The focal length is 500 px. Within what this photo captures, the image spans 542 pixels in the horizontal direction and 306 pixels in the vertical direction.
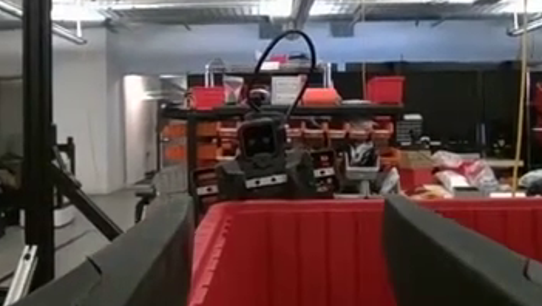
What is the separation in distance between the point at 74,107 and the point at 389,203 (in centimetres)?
612.8

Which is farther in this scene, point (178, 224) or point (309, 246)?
point (309, 246)

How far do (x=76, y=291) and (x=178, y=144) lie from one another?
286.5 cm

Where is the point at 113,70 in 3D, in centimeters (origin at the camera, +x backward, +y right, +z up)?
(-576.5, -184.9, 96.9)

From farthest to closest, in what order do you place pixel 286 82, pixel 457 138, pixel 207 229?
pixel 457 138, pixel 286 82, pixel 207 229

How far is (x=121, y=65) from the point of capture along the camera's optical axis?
5742 millimetres

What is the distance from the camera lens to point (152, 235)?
84mm

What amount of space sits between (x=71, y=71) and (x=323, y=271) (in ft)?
19.164

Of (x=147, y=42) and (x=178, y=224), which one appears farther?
(x=147, y=42)

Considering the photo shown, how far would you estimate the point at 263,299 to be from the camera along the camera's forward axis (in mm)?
558

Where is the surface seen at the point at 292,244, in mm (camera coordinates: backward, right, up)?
(-556, 22, -99)

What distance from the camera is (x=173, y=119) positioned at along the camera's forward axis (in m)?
2.878

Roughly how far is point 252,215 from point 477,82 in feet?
14.806

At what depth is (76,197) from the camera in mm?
755

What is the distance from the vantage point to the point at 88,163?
5735 millimetres

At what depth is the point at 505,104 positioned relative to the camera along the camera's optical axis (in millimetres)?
4565

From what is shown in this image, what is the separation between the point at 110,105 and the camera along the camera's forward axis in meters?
5.794

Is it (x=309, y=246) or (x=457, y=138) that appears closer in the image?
(x=309, y=246)

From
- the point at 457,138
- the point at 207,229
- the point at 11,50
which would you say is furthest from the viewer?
the point at 11,50

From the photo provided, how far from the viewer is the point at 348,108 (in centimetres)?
238.9

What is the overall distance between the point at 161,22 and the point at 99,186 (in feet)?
6.603

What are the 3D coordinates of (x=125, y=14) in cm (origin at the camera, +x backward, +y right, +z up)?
(-556.0, -164.9, 156.8)

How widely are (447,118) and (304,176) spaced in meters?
4.237
